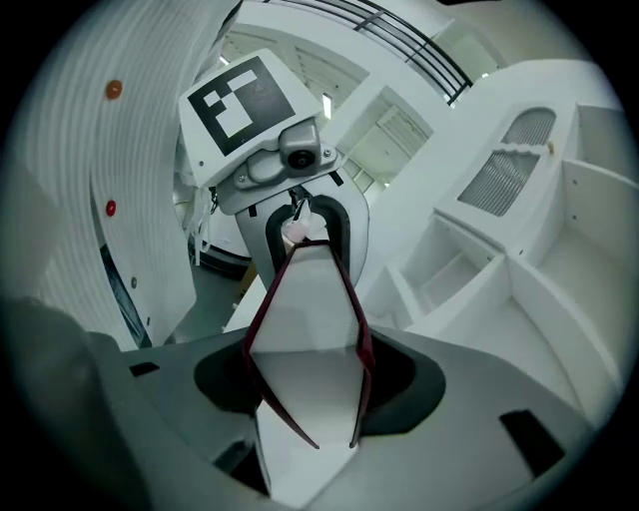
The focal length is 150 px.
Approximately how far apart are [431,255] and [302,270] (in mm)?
582

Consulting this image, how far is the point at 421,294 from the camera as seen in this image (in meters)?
0.55

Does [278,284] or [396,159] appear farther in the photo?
[396,159]

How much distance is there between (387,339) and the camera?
0.08 meters

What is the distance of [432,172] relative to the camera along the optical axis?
3.122ft

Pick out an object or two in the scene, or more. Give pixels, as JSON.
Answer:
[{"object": "book", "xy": [305, 329]}]

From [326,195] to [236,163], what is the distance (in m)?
0.07

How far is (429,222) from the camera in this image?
0.44m

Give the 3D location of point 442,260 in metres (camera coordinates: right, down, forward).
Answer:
(0.493, 0.031, 0.507)

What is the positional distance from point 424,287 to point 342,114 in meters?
1.89

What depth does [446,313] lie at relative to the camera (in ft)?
0.91

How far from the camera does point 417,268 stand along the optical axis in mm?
533

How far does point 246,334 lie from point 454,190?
630 mm

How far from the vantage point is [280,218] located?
0.12 m

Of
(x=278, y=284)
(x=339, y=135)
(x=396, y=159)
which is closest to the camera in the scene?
(x=278, y=284)

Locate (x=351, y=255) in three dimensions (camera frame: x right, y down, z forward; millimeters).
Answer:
(27, 2, 128)

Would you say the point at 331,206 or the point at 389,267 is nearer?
the point at 331,206

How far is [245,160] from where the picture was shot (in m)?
0.09
